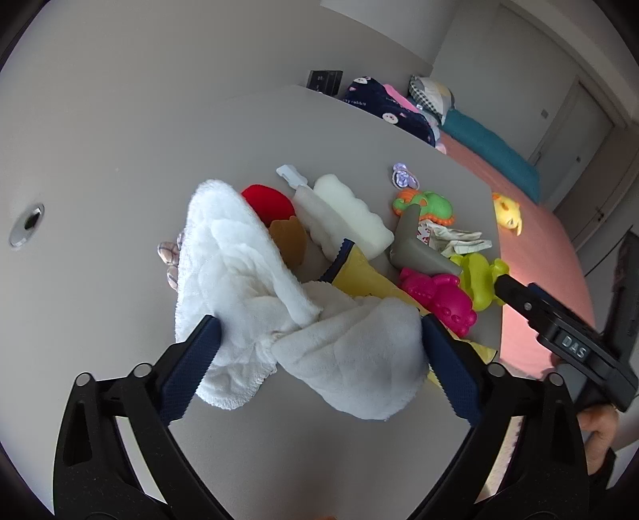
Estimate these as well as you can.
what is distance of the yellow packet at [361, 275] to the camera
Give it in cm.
The camera is 15.1 cm from the yellow packet at [361, 275].

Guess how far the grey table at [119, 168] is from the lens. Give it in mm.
Roughly 188 mm from the viewpoint.

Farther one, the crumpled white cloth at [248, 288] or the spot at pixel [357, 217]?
The spot at pixel [357, 217] lies farther out.

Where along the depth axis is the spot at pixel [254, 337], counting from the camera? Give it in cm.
Maybe 10.7 cm.

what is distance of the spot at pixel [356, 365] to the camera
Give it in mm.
Looks like 90 mm.

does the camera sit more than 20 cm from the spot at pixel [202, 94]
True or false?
True.

